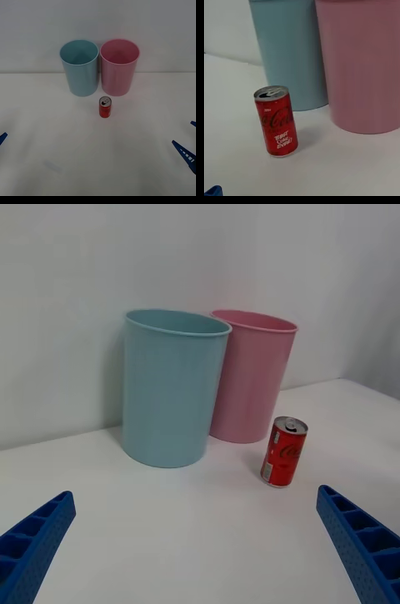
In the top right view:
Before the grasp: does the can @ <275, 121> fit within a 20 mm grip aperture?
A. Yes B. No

B.

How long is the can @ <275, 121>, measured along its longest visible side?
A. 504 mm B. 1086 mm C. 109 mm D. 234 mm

C.

